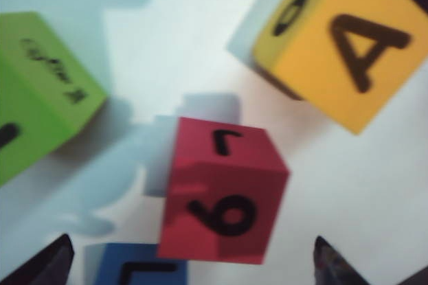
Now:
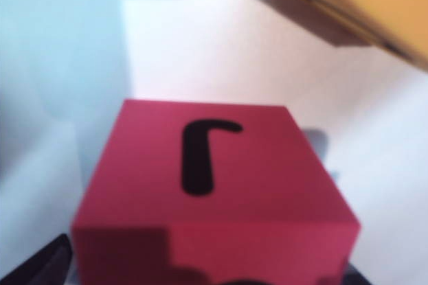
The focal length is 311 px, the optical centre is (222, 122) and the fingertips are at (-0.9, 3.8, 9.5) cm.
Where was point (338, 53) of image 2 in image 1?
[294, 104]
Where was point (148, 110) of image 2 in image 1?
[191, 120]
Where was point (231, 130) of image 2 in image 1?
[236, 135]
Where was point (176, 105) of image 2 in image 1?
[207, 122]
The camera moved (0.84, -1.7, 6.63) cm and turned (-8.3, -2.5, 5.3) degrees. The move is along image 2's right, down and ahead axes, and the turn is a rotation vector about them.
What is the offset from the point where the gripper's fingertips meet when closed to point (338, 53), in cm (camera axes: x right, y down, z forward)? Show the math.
Match in image 1: (294, 104)
Lens distortion: small
Without the rotation = (294, 104) rotated by (8.3, 2.5, -5.3) degrees = (306, 50)
Disparity in x = 306 - 338 = -32 px
Pixels from centre = 306 - 222 = 84 px
Depth = (focal length * move right - pixels from centre * move ahead) / disparity = (311 * 0.84 - 84 * 6.63) / (-32) = (261.24 - 556.92) / (-32) = -295.68 / (-32) = 9.2 cm
Right of the camera = (x - centre x) * depth / focal length = (338 - 222) * 9.2 / 311 = 3.4 cm
Down from the camera = (y - centre y) * depth / focal length = (53 - 122) * 9.2 / 311 = -2.0 cm
Offset = (right, down, depth) - fingertips = (3.4, -2.0, 9.2) - (-0.9, 3.8, 9.5) = (4.3, -5.8, -0.3) cm
Between the fingers? no
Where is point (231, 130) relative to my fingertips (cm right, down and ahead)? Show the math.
Match in image 1: (236, 135)
Lens distortion: small
Without the rotation = (236, 135) rotated by (8.3, 2.5, -5.3) degrees = (249, 88)
Disparity in y = 88 - 130 = -42 px
Pixels from centre = 88 - 122 = -34 px
Depth = (focal length * move down - pixels from centre * move ahead) / disparity = (311 * (-1.7) - (-34) * 6.63) / (-42) = (-528.7 - (-225.42)) / (-42) = -303.28 / (-42) = 7.2 cm
Right of the camera = (x - centre x) * depth / focal length = (231 - 222) * 7.2 / 311 = 0.2 cm
Down from the camera = (y - centre y) * depth / focal length = (130 - 122) * 7.2 / 311 = 0.2 cm
Offset = (right, down, depth) - fingertips = (0.2, 0.2, 7.2) - (-0.9, 3.8, 9.5) = (1.1, -3.6, -2.3) cm
Between the fingers? no
